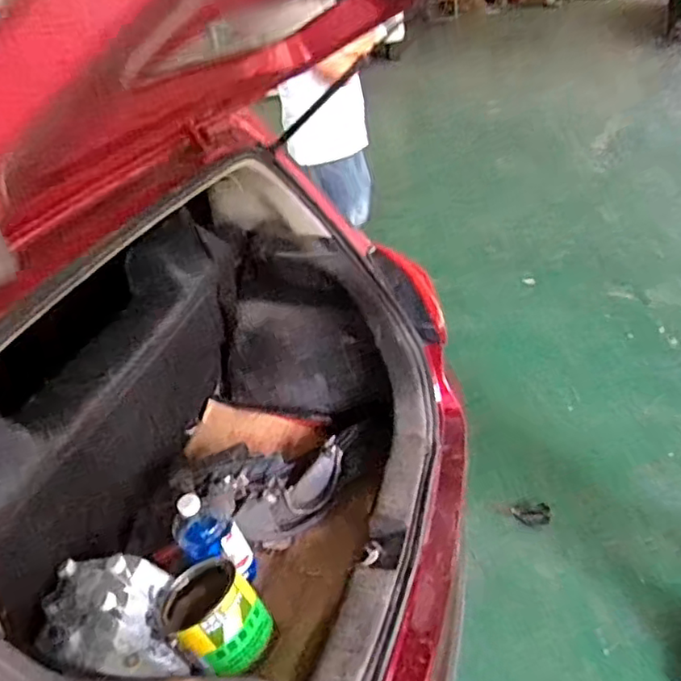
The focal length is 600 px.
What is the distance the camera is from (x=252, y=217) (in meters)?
1.449

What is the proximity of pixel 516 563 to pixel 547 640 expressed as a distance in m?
0.224

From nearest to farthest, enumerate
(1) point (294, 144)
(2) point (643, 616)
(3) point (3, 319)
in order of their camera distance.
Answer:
(3) point (3, 319) → (2) point (643, 616) → (1) point (294, 144)

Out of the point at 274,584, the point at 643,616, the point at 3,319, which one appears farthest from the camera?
the point at 643,616

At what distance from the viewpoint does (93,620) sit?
1.070m

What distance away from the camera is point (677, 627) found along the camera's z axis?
1.479 meters

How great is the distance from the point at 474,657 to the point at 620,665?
35.9cm

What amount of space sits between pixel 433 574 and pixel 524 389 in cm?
152.8

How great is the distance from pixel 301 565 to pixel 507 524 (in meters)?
0.797

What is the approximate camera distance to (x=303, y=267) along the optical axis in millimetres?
1431

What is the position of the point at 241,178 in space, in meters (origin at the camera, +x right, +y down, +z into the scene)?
(-0.224, -0.368, 1.392)

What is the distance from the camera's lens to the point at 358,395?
5.102 feet

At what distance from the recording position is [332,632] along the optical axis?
104.9cm

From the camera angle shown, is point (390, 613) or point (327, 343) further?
point (327, 343)

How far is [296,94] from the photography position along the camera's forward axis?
7.420ft

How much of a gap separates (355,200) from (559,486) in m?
1.410

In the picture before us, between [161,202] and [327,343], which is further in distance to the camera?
[327,343]

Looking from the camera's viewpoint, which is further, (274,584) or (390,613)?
(274,584)

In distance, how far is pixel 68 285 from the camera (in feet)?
2.530

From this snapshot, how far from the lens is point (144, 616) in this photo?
111.0cm

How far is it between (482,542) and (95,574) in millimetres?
1107

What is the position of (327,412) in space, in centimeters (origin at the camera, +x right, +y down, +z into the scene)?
(-3.5, 19.3, 161.0)

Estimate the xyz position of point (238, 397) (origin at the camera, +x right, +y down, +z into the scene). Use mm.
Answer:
(-292, 164, 1737)
